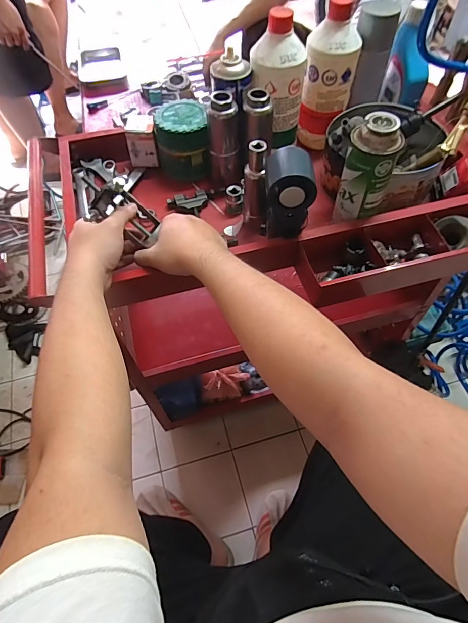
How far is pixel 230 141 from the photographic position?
64.4cm

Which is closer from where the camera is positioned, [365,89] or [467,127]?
[467,127]

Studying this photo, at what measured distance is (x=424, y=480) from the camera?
218 mm

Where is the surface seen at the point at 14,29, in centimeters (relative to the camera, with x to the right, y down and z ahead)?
(-67.5, -86.8, 121.3)

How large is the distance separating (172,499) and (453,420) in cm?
90.7

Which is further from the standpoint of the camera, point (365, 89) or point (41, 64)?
point (41, 64)

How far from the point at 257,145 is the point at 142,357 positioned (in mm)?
534

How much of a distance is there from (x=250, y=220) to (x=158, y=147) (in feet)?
0.733

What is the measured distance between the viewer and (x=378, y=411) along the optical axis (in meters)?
0.253

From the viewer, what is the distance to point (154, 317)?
896 mm

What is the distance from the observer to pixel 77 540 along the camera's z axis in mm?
211

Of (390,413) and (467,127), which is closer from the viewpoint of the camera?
(390,413)

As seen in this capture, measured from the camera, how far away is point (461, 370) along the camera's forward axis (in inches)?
47.79

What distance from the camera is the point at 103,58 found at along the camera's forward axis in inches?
82.95

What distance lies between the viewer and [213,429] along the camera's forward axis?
3.723 ft

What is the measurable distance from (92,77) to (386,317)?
1.905m

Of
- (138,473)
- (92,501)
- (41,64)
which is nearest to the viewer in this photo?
(92,501)

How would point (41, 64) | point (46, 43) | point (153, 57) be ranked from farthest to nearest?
point (153, 57) > point (46, 43) > point (41, 64)

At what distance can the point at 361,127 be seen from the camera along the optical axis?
49.5cm

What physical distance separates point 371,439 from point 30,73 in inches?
68.99

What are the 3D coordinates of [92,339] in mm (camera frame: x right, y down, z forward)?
(-127, 25, 346)

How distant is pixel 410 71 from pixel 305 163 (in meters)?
0.382

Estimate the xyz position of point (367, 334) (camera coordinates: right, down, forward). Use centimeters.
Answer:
(43.2, 7.7, 123.7)
